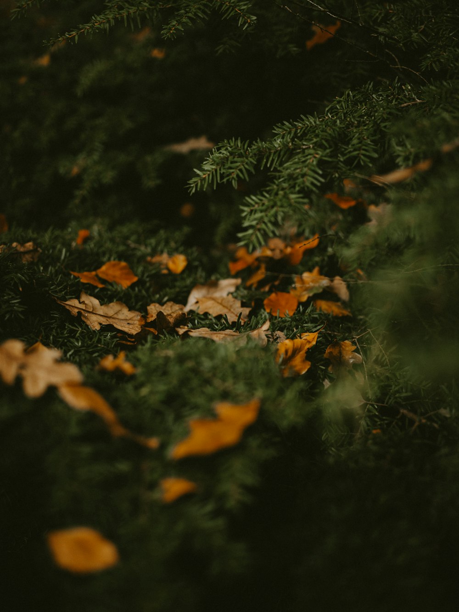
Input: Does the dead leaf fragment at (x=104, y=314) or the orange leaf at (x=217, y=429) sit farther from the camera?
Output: The dead leaf fragment.
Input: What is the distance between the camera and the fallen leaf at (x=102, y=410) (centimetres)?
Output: 26.9 centimetres.
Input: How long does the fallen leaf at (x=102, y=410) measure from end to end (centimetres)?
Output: 7.9 centimetres.
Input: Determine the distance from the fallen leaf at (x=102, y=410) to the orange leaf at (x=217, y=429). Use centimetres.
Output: 8.0 centimetres.
